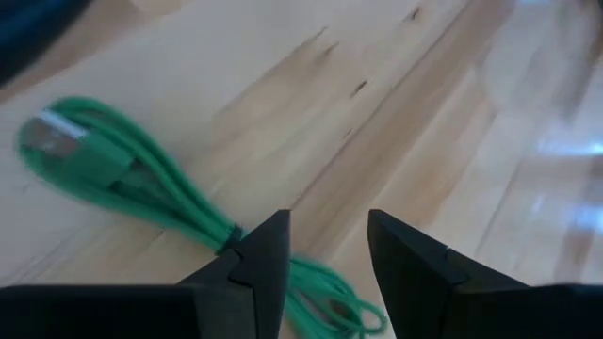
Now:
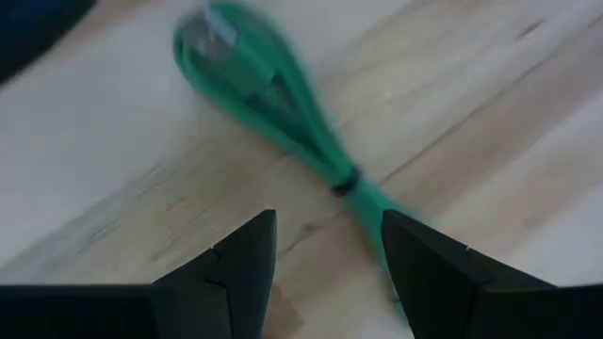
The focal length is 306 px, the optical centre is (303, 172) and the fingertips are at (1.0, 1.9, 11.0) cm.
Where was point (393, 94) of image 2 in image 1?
[259, 155]
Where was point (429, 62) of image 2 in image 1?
[285, 124]
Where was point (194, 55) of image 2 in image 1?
[43, 157]
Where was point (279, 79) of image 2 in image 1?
[140, 163]
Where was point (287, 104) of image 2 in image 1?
[157, 182]
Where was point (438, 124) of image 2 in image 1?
[305, 174]
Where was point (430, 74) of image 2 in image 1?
[288, 133]
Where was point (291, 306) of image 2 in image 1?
out of view
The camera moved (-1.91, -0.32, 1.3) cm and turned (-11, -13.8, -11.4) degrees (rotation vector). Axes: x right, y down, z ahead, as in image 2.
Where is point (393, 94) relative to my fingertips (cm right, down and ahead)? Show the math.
Same point in image 1: (259, 155)
Lens distortion: small
With the camera's turn undone = (259, 155) rotated by (11, 13.8, 11.4) degrees = (343, 94)
Disparity in x = 343 - 393 = -50 px
Pixels from centre = 343 - 303 = 40 px
Depth = (focal length * move right - pixels from centre * move ahead) / disparity = (306 * (-1.91) - 40 * 1.3) / (-50) = (-584.46 - 52) / (-50) = -636.46 / (-50) = 12.7 cm
Right of the camera = (x - centre x) * depth / focal length = (393 - 303) * 12.7 / 306 = 3.7 cm
Down from the camera = (y - centre y) * depth / focal length = (94 - 172) * 12.7 / 306 = -3.2 cm
Offset = (right, down, depth) - fingertips = (3.7, -3.2, 12.7) - (1.0, 1.9, 11.0) = (2.7, -5.1, 1.7) cm
Between the fingers? no
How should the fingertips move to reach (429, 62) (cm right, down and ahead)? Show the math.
Same point in image 1: (285, 124)
Lens distortion: small
With the camera's turn undone = (285, 124) rotated by (11, 13.8, 11.4) degrees = (377, 64)
Disparity in x = 377 - 429 = -52 px
Pixels from centre = 377 - 303 = 74 px
Depth = (focal length * move right - pixels from centre * move ahead) / disparity = (306 * (-1.91) - 74 * 1.3) / (-52) = (-584.46 - 96.2) / (-52) = -680.66 / (-52) = 13.1 cm
Right of the camera = (x - centre x) * depth / focal length = (429 - 303) * 13.1 / 306 = 5.4 cm
Down from the camera = (y - centre y) * depth / focal length = (62 - 172) * 13.1 / 306 = -4.7 cm
Offset = (right, down, depth) - fingertips = (5.4, -4.7, 13.1) - (1.0, 1.9, 11.0) = (4.4, -6.6, 2.1) cm
Between the fingers? no
